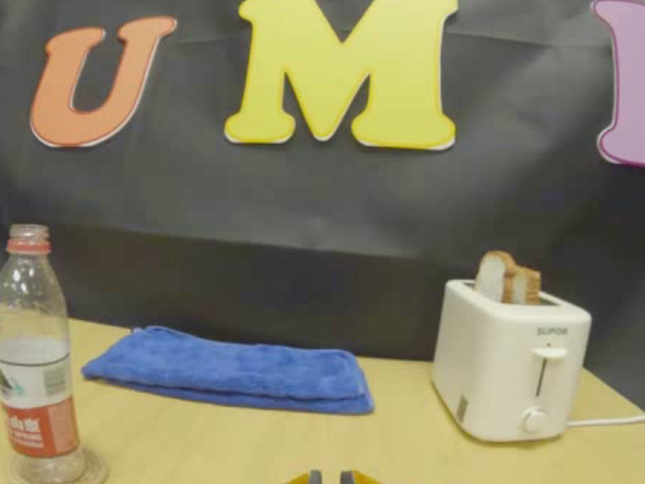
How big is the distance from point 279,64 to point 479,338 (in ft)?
1.855

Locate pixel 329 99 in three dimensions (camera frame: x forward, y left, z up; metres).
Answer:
(0.689, -0.010, 0.249)

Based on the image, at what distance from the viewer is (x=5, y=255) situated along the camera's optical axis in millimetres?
847

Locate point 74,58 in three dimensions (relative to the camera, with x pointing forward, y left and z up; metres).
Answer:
(0.832, 0.530, 0.452)

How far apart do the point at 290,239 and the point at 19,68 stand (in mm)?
825

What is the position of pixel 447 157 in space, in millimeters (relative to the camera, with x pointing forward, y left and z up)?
(634, -174, 137)

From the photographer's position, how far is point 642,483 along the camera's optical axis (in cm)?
29.5

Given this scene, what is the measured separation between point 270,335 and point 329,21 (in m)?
0.588

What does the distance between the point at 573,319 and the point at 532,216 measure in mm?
249

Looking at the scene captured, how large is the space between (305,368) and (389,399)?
11.8 centimetres

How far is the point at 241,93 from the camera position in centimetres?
73.1

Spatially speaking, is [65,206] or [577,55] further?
[65,206]

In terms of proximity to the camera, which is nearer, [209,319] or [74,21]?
[209,319]

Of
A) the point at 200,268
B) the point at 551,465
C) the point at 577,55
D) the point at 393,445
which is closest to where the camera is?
the point at 551,465

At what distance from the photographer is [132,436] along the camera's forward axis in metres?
0.398

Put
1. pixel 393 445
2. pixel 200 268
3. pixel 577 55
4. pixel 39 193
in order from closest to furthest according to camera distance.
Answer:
pixel 393 445, pixel 577 55, pixel 200 268, pixel 39 193

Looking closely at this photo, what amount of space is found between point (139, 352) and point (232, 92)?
0.487 metres

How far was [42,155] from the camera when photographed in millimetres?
817

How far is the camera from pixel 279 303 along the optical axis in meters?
0.704

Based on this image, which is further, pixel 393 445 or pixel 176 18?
pixel 176 18

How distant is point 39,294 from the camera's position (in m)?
0.280

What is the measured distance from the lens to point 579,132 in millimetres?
562

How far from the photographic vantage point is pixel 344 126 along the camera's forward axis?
2.245ft
